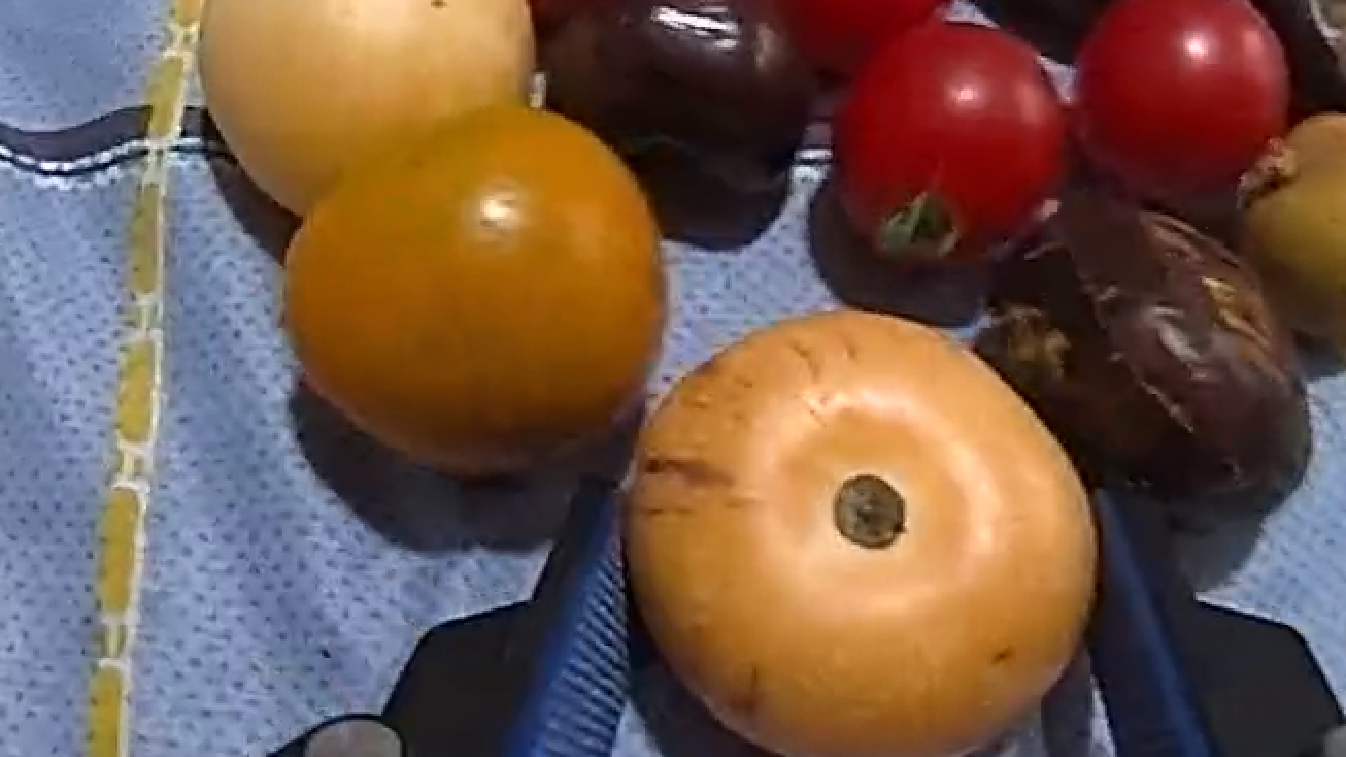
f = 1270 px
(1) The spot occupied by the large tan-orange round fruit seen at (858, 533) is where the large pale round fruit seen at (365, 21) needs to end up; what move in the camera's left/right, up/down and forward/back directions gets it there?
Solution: Right by 2.1 in, down by 1.9 in, back by 1.0 in.
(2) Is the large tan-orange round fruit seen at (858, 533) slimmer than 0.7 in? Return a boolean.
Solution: False
